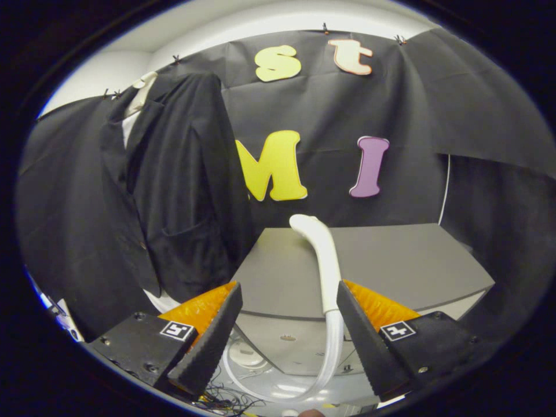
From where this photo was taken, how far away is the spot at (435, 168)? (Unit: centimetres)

~60.8 centimetres

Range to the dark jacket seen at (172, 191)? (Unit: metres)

~0.322 metres

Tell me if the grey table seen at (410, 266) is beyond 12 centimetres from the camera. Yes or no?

Yes

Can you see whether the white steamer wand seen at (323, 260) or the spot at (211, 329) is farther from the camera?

The white steamer wand seen at (323, 260)

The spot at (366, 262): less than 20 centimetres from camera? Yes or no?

No

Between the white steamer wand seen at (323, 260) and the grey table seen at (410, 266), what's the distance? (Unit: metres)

~0.184 metres

